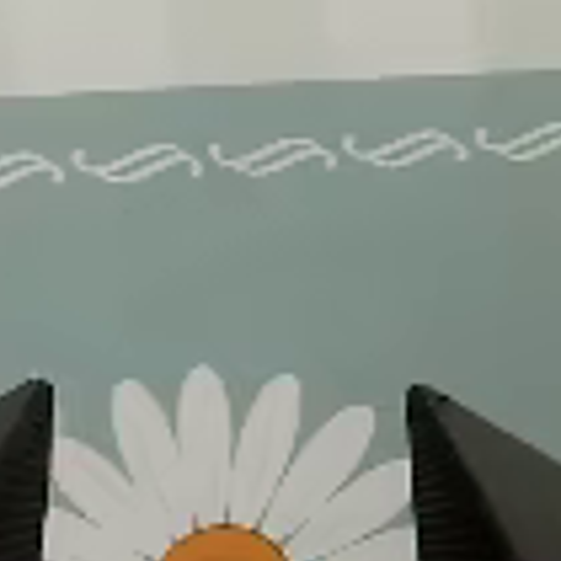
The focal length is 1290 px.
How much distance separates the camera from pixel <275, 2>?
32.1 centimeters.
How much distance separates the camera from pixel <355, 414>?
33.1 centimeters.
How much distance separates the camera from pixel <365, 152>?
32.7 centimeters.
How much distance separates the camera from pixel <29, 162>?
31.6 centimeters.
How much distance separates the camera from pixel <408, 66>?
32.7 centimeters.
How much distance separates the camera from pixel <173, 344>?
32.4 centimeters.
